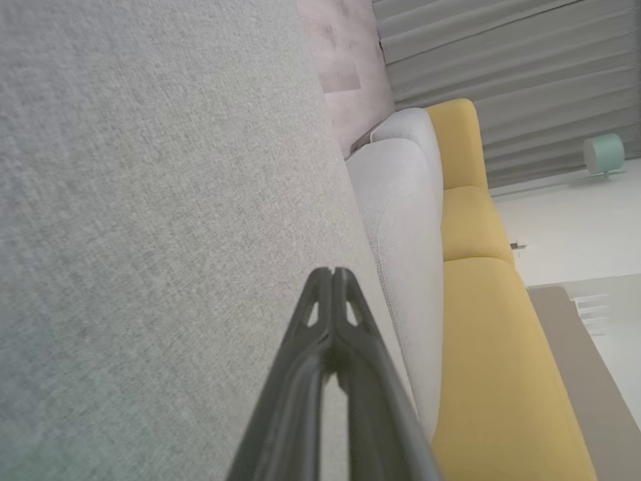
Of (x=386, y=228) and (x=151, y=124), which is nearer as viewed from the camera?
(x=151, y=124)

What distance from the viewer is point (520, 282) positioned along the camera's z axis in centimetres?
151.0

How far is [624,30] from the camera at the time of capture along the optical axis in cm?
280.8

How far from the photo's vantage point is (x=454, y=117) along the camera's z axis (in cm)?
263.4

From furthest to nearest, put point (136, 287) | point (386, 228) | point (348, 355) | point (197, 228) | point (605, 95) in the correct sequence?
point (605, 95)
point (386, 228)
point (197, 228)
point (136, 287)
point (348, 355)

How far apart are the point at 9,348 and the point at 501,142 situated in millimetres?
3899

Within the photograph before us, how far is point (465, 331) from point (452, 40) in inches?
115.60

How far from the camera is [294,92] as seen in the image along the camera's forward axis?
0.922 feet

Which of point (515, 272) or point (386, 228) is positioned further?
point (515, 272)

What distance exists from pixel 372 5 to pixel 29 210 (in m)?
3.786

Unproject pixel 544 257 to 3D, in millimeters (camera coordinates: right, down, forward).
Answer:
(1336, 100, 2132)

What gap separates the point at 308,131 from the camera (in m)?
0.290

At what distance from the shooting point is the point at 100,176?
12.0 cm

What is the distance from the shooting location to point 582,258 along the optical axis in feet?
6.562

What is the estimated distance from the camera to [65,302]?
10.4cm

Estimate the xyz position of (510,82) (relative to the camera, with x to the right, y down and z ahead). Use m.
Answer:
(1.690, -1.406, 3.205)

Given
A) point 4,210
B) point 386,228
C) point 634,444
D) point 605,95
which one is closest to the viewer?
point 4,210

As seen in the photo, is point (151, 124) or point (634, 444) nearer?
point (151, 124)

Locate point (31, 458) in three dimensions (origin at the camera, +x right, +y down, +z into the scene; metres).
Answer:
(-0.075, 0.056, 0.091)

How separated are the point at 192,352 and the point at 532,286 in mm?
2108

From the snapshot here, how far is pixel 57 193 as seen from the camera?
107mm

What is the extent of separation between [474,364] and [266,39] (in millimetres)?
1072

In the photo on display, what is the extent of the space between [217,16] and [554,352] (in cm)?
167.1
